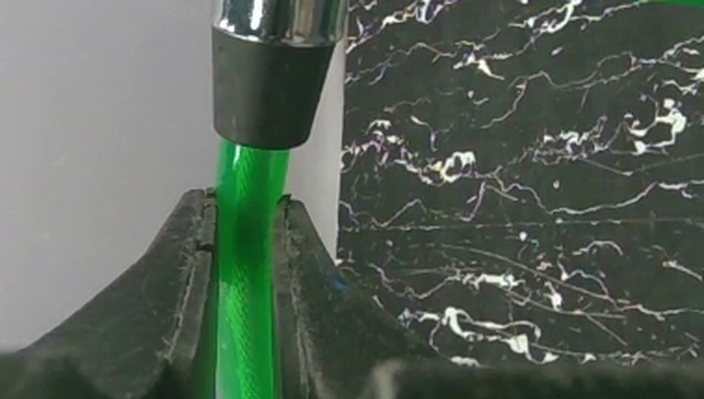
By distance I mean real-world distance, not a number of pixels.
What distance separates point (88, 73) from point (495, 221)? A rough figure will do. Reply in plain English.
roughly 39 cm

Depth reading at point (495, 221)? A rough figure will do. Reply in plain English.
Looks like 66 cm.

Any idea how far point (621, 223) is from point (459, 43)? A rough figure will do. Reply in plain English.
Around 23 cm, point to point.

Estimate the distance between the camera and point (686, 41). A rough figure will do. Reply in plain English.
Its depth is about 54 cm.

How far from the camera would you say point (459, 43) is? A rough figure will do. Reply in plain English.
I'd estimate 72 cm.

